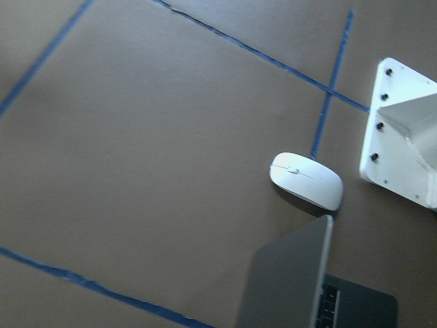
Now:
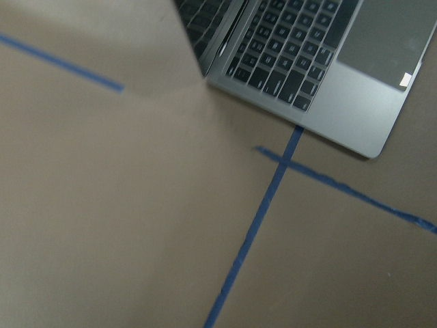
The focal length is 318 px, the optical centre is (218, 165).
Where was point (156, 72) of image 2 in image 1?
out of view
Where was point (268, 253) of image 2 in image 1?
out of view
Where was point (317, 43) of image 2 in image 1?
out of view
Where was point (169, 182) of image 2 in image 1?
out of view
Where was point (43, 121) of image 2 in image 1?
out of view
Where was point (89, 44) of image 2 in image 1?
out of view
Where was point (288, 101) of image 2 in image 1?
out of view
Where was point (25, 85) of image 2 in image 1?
out of view
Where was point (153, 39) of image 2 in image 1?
out of view
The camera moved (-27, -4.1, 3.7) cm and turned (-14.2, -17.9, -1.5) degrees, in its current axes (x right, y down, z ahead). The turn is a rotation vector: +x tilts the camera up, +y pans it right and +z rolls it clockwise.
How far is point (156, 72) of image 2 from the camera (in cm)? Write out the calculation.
Match in image 1: out of view, so can't triangulate
Estimated depth ≈ 37.7 cm
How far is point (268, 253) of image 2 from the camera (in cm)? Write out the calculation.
Match in image 1: out of view, so can't triangulate
Estimated depth ≈ 35.7 cm
